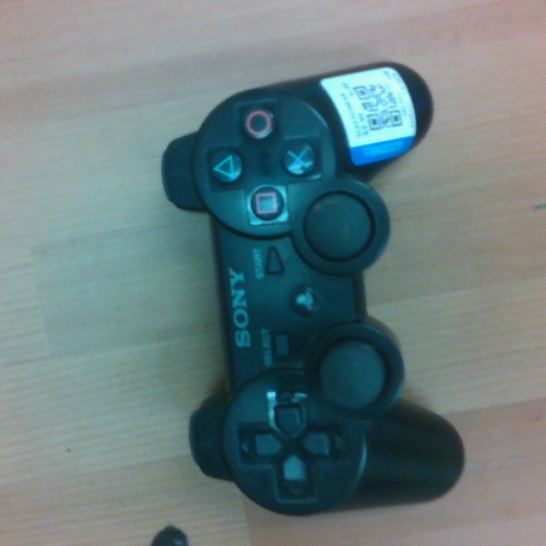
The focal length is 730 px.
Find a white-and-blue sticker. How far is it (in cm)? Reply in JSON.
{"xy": [378, 114], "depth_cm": 23.7}
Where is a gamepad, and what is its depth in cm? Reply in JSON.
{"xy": [306, 302], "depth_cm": 23.2}
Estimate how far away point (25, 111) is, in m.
0.27
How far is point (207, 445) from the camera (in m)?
0.24
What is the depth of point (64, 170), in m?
0.27
